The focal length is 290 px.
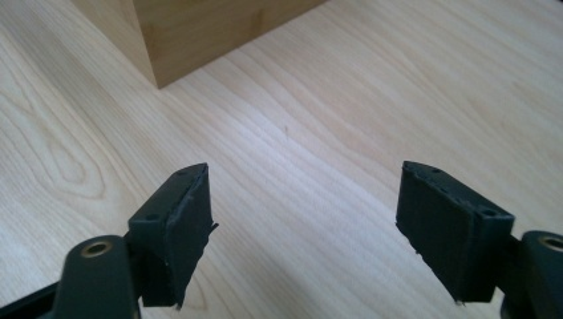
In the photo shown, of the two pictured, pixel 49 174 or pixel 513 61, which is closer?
pixel 49 174

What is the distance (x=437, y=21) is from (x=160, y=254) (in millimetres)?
311

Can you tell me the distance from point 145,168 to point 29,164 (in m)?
0.056

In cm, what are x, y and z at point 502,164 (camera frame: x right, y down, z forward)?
(15.5, 0.3, 20.1)

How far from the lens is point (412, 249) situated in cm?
16.0

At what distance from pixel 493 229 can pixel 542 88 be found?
26.8 cm

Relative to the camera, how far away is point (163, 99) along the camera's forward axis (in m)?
0.178

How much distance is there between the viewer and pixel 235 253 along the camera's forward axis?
0.144 metres

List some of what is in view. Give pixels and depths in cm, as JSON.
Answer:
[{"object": "box", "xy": [193, 33], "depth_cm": 16.9}]

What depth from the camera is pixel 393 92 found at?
0.216 metres

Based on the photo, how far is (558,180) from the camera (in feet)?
0.665

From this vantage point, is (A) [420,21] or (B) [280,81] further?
(A) [420,21]

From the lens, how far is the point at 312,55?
220mm

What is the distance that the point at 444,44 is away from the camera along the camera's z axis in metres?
0.255

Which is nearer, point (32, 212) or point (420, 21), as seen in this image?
point (32, 212)

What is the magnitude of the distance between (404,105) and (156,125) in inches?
6.70

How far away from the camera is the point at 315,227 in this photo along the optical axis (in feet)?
0.514

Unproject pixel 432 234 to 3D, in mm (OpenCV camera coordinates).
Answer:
(42, 21, 79)
